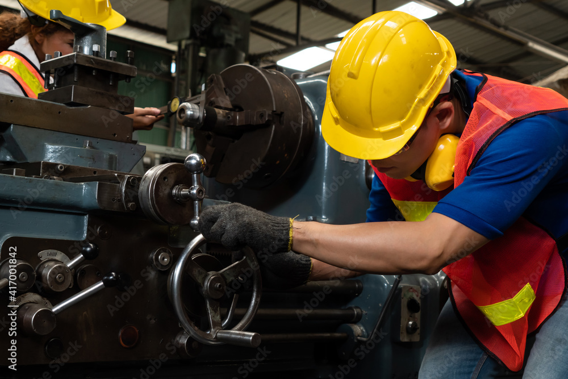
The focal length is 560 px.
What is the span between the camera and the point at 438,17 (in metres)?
5.68

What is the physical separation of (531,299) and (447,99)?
42cm

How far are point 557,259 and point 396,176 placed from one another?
0.34 m

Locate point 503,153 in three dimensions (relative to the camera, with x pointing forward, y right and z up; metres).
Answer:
(0.92, 0.36, 0.06)

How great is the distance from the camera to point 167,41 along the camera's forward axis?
5.68 meters

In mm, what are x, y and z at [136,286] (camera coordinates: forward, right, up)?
(1159, -307, -202)

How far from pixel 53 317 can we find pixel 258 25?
5.81 metres

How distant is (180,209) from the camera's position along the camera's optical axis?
1.13 meters

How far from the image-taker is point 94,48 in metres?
1.39

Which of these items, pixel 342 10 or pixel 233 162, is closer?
pixel 233 162

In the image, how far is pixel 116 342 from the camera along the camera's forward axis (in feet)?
3.67

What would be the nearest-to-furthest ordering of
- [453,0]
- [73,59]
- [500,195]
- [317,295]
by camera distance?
[500,195]
[73,59]
[317,295]
[453,0]

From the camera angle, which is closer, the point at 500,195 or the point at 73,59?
the point at 500,195

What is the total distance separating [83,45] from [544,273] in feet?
3.96

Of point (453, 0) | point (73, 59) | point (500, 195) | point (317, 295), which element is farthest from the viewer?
point (453, 0)

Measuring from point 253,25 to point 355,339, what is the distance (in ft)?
17.6

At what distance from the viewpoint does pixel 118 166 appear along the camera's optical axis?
141cm

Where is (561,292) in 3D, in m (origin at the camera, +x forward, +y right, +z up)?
(1.06, 0.53, -0.20)

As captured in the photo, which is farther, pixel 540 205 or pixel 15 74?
pixel 15 74

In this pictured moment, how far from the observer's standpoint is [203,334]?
42.3 inches

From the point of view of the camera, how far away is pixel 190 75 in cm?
550

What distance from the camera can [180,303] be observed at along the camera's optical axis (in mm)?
1055

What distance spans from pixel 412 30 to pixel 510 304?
56 centimetres
